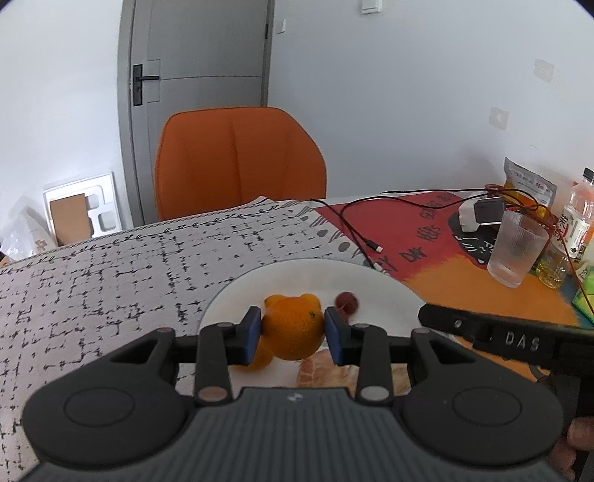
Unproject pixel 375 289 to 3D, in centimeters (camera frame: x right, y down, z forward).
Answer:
(8.1, 4.2, 27.1)

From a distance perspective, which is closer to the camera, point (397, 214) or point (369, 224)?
point (369, 224)

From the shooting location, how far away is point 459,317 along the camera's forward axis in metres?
0.146

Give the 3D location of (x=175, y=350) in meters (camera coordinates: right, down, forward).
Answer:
(-0.041, 0.035, 0.084)

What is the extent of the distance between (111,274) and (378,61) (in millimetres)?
1009

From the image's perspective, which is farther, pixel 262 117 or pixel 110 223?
pixel 110 223

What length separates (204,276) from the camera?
12.05 inches

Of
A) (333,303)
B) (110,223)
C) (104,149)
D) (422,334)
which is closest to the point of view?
(422,334)

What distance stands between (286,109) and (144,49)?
2.883ft

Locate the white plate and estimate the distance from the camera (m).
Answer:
(382,296), 0.265 m

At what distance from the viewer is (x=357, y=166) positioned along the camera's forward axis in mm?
1054

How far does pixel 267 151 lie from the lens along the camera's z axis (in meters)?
0.729

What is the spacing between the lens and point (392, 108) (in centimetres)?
81.9

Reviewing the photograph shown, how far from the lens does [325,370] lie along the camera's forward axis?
18.7cm

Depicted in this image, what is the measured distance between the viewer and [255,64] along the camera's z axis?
137.4 centimetres

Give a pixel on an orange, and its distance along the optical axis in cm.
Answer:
(293, 332), 13.0 cm

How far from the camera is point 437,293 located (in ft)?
1.054

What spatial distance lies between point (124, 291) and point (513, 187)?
0.753m

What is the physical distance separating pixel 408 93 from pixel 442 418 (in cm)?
94.1
